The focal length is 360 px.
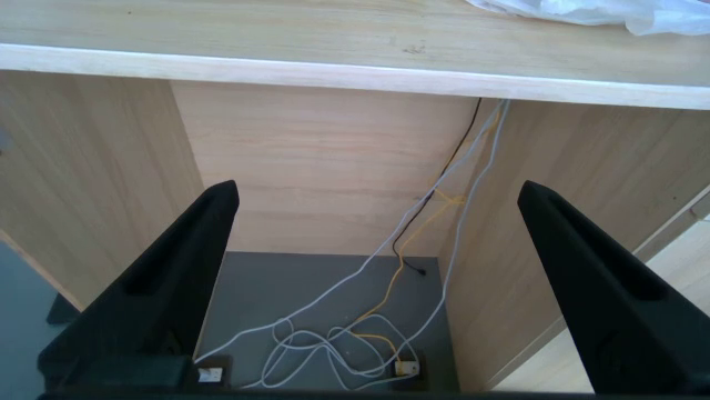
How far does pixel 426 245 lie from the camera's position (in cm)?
130.7

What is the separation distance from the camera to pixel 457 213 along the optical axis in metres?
1.15

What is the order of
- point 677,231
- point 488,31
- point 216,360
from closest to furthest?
point 488,31
point 677,231
point 216,360

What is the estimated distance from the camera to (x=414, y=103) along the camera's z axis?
0.89 meters

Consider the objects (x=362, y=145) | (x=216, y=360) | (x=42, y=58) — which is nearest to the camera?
(x=42, y=58)

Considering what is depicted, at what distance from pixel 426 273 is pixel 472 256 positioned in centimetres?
30.0

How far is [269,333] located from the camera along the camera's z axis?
1.17 metres

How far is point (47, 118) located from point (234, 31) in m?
0.36

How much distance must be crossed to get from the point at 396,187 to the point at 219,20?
2.627 feet

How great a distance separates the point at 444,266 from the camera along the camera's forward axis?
127.6 cm

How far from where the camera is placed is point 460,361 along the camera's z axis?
110.1 centimetres

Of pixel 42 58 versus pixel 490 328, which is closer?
pixel 42 58

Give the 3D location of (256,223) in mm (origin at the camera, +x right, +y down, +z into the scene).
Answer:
(-330, 55, 1211)

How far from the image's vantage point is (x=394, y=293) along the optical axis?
1.26 meters

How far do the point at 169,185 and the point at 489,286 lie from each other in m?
0.82

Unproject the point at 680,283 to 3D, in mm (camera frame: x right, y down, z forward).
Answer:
(464, 109, 526)

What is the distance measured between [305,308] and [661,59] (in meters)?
1.10

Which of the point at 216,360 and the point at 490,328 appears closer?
the point at 490,328

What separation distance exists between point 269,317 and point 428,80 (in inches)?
42.25

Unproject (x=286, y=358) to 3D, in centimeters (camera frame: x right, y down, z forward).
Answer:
(-21.4, 46.3, 112.4)

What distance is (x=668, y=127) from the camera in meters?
0.46

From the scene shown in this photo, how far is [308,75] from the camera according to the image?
293 millimetres

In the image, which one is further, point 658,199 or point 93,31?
point 658,199
